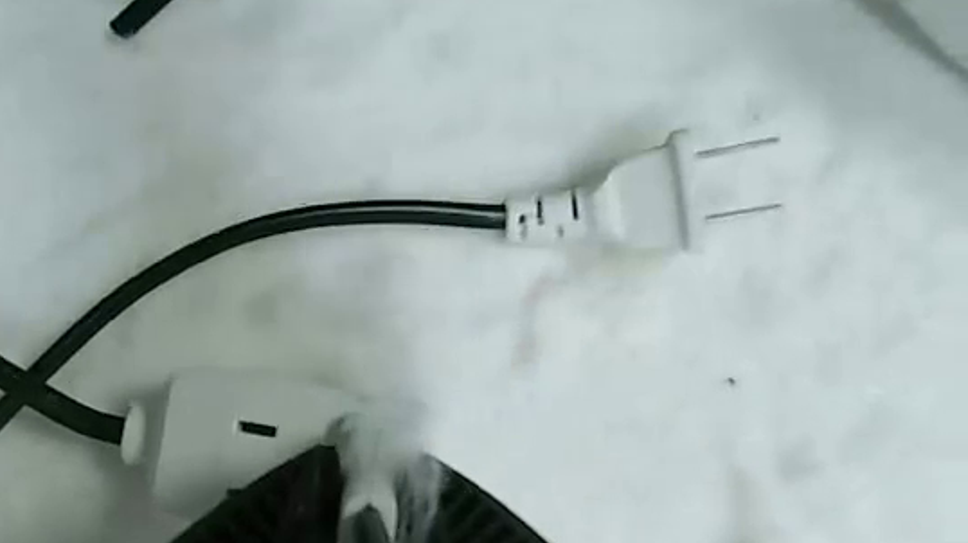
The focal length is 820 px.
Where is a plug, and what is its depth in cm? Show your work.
Location: (657, 198)
Edge pixels: (644, 151), (644, 249)
Apparent span = 249 - 151 = 98 px
Physical span ~ 1.8 cm
Distance = focal length * physical span / apparent span = 820 * 1.8 / 98 = 15.1 cm
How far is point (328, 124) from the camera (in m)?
0.165
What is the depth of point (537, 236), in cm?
15.9
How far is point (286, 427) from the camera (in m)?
0.151
